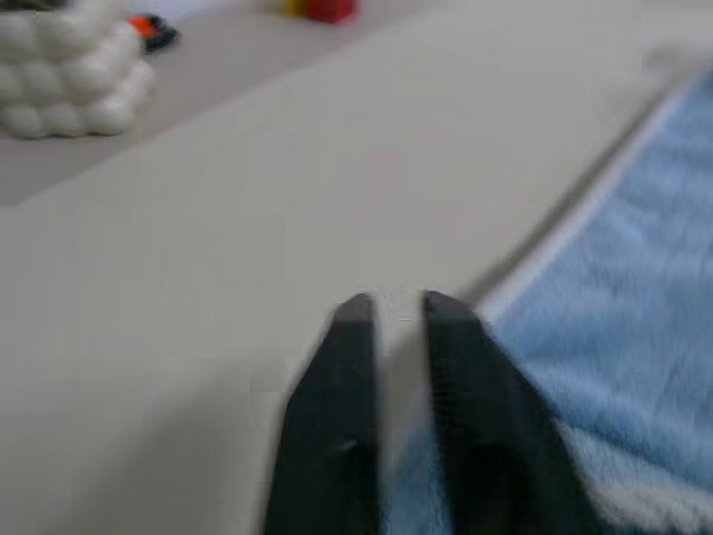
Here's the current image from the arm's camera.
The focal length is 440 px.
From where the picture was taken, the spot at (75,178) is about 27.0 cm away.
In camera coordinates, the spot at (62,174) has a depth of 27.4 cm.
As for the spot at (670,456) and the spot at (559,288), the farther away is the spot at (559,288).
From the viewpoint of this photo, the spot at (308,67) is 36.0 cm away.
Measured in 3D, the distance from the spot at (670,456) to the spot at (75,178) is 32.2 cm.
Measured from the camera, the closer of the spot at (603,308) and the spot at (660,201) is the spot at (603,308).
